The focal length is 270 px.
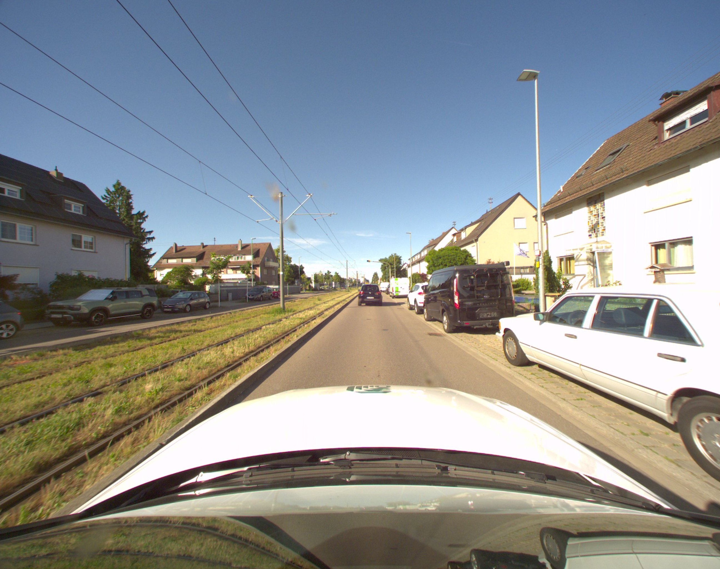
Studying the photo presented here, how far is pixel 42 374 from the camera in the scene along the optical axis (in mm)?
5161

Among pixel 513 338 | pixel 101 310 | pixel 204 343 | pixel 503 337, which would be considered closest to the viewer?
pixel 513 338

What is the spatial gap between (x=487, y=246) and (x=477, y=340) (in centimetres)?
2483

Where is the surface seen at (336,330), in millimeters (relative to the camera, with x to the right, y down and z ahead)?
(-974, 1607, 9273)

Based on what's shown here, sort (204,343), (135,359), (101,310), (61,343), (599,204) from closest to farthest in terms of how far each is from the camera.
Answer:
1. (135,359)
2. (204,343)
3. (61,343)
4. (101,310)
5. (599,204)

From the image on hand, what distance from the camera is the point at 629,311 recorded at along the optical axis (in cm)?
286

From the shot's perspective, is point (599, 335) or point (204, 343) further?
point (204, 343)

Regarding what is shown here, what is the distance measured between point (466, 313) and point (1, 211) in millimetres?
26759

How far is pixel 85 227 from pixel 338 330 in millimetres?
24824

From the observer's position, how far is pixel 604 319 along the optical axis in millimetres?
3153

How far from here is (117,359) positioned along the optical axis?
595 cm

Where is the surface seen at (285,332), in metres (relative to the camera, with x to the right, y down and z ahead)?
(-2.70, 1.68, 9.16)

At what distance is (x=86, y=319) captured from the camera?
12.5 metres

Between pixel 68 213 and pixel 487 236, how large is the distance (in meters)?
37.2

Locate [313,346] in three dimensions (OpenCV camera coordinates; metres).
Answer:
(-1.30, 1.60, 6.83)

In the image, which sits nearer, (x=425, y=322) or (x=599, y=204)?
(x=425, y=322)

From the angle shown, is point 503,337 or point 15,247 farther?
point 15,247

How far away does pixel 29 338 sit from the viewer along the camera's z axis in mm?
10038

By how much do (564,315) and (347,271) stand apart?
5836cm

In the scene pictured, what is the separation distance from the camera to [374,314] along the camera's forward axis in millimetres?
14247

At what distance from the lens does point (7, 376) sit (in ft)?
16.4

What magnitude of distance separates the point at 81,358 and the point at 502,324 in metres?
9.32

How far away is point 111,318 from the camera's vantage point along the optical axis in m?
13.5
